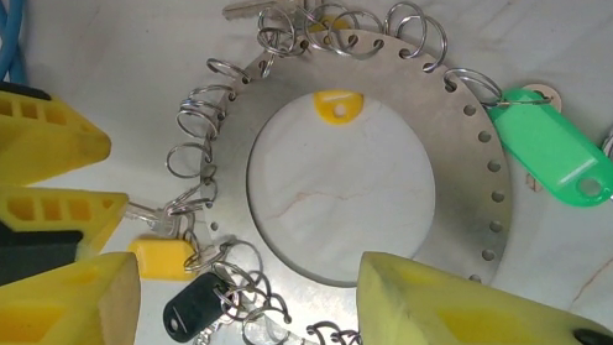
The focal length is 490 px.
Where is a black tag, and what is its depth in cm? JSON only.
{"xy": [192, 307], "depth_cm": 23.9}
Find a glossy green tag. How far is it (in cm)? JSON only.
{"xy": [560, 152], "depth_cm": 16.9}
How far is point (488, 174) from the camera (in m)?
0.187
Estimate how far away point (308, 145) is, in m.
0.224
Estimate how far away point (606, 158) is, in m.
0.163
